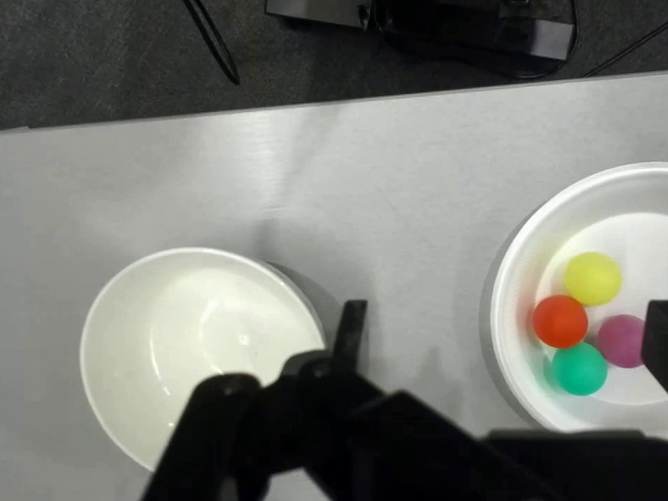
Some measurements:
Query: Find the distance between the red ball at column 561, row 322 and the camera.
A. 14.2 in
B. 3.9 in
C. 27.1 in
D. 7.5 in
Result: A
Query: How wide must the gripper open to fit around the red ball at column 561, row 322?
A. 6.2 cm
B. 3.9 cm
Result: B
